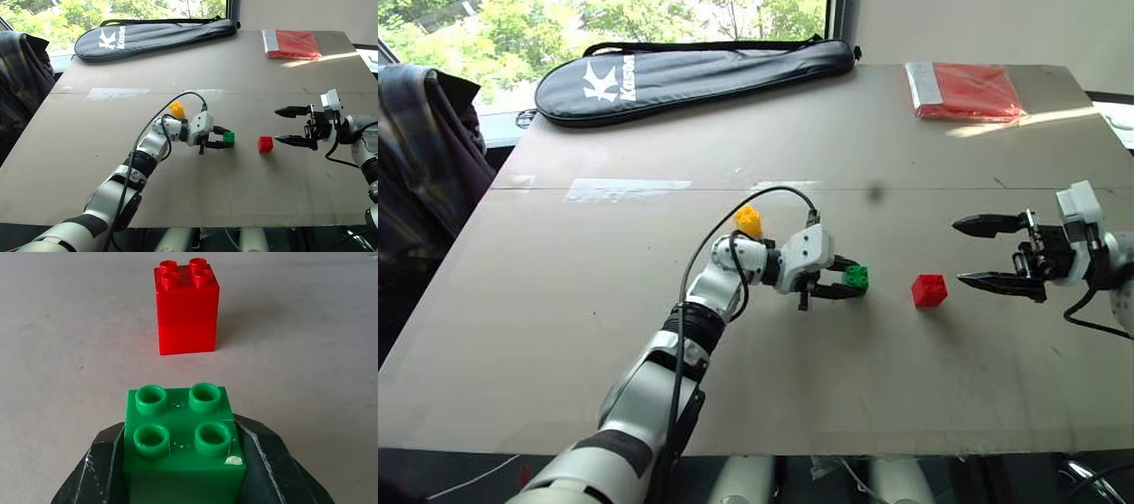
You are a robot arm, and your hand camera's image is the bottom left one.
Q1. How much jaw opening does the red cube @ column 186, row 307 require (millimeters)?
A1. 30

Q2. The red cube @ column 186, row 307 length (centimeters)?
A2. 4.5

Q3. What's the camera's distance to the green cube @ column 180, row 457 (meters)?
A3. 0.075

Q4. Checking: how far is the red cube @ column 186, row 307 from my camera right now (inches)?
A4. 5.7

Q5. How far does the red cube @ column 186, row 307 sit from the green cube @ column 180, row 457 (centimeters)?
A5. 9.4

